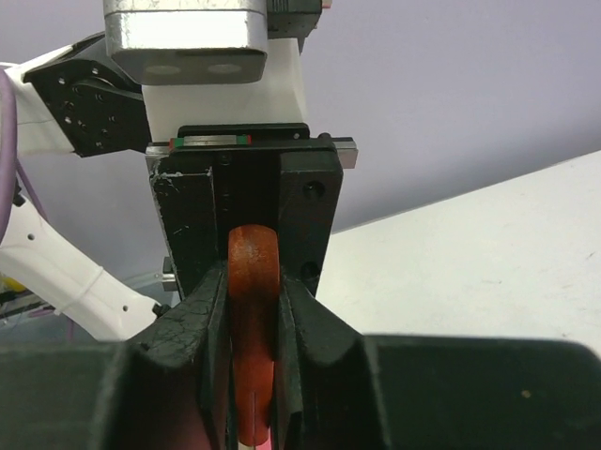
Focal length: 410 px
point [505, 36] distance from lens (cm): 60.7
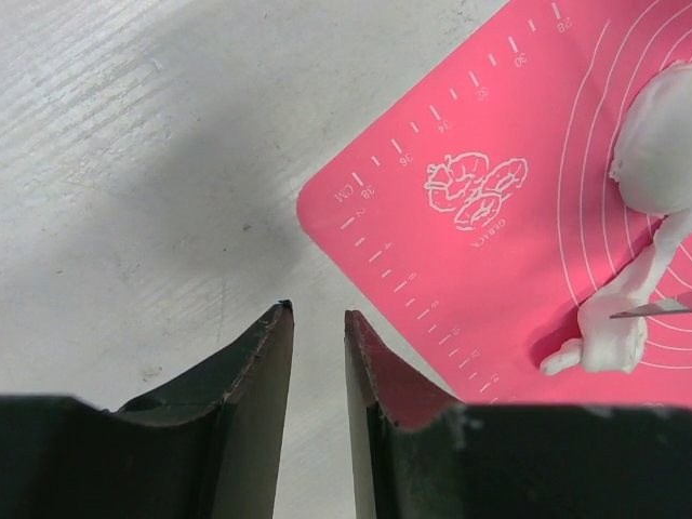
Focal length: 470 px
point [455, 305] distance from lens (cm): 21.4
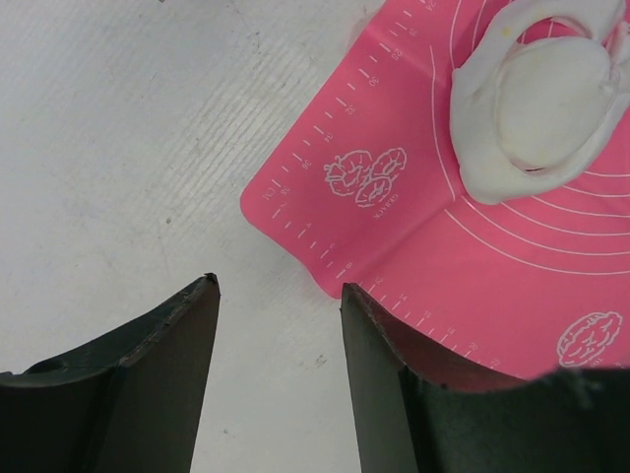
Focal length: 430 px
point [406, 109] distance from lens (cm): 23.1
